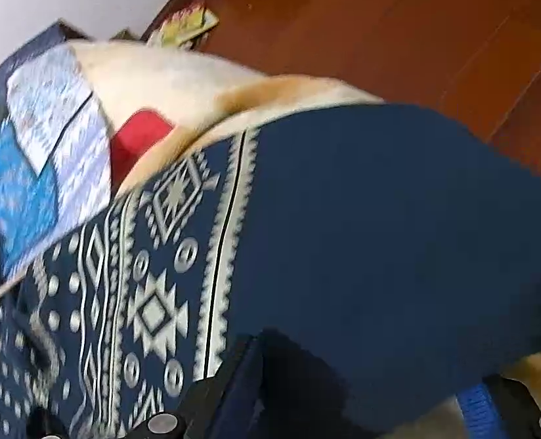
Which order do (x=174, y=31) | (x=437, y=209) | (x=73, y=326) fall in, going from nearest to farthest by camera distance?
(x=437, y=209) → (x=73, y=326) → (x=174, y=31)

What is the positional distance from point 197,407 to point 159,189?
13.3cm

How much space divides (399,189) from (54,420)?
0.230 metres

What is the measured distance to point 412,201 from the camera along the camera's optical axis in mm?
122

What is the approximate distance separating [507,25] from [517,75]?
125 mm

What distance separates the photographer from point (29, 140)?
43.7cm

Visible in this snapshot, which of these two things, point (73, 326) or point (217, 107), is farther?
point (217, 107)

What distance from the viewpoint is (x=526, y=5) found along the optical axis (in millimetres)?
612

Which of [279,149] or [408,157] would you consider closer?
[408,157]

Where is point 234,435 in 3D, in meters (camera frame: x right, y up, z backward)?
(-0.010, -0.049, -0.085)

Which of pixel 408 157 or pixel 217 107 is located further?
pixel 217 107

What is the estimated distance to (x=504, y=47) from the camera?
24.55 inches

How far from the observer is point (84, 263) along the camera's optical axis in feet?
0.690

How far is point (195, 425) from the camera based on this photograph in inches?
2.99

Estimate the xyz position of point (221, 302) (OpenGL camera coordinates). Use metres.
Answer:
(-0.019, -0.030, -0.147)

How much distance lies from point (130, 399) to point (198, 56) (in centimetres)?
37.5

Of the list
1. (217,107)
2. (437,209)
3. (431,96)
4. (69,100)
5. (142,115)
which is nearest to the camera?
(437,209)

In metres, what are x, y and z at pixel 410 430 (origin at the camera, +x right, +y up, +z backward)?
(0.038, -0.061, -0.100)

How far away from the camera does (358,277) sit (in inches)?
4.69

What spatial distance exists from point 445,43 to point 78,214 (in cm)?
71.7

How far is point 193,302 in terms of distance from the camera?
0.513ft

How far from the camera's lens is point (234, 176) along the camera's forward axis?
0.569 feet
